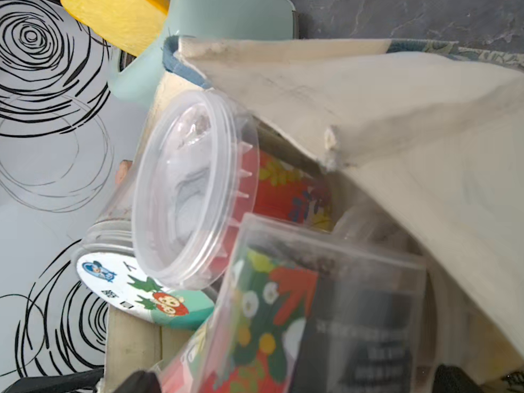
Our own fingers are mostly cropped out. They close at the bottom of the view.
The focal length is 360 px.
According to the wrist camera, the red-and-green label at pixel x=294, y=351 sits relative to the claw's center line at 22 mm up.
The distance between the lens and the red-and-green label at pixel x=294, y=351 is 79 mm.
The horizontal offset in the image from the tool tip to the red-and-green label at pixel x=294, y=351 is 1 mm left.
